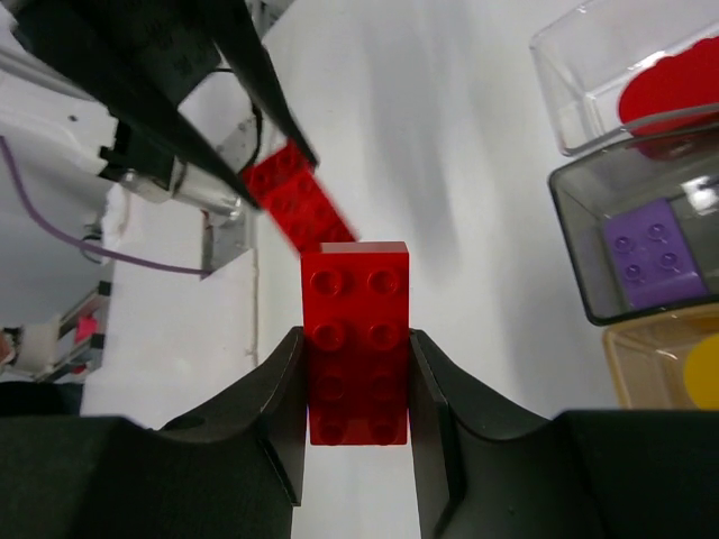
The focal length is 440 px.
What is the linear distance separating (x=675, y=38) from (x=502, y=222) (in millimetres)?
141

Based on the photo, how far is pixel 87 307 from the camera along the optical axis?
3.019 ft

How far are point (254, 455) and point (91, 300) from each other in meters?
0.997

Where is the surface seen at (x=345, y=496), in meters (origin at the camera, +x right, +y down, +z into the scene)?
(-0.018, 0.178, 0.352)

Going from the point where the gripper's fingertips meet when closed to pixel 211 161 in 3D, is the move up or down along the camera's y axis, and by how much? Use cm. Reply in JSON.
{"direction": "up", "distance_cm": 7.6}

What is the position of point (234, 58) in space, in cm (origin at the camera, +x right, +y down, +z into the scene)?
(-5.9, -9.5, 19.4)

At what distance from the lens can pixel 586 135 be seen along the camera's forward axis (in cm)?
25.7

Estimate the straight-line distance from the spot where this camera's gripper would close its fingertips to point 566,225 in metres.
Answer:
0.122

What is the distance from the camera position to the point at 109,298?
2.857 feet

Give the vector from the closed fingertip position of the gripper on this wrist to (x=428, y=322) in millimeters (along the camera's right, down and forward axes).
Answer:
(48, 14, 183)

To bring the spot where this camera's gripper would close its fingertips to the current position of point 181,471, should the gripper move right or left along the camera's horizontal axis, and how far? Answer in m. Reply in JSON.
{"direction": "left", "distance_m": 0.017}

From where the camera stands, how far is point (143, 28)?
18.8 centimetres

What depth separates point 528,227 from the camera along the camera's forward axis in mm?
291

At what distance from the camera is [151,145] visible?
481 millimetres

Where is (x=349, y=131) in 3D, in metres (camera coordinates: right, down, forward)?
(-0.018, -0.145, 0.448)

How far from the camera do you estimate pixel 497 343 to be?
0.290 metres

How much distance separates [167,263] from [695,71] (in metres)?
0.692

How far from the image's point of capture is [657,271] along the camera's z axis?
0.214 m

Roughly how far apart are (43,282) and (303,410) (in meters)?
1.755

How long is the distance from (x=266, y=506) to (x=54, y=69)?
17.2 centimetres

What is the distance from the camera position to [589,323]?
0.253 meters

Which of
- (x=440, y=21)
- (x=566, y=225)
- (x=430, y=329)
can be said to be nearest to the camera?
(x=566, y=225)

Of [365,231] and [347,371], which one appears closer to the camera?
[347,371]

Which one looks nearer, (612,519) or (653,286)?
(612,519)

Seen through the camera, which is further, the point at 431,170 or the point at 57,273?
the point at 57,273

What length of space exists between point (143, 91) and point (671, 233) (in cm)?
25.0

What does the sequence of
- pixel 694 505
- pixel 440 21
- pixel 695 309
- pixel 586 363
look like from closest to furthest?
pixel 694 505, pixel 695 309, pixel 586 363, pixel 440 21
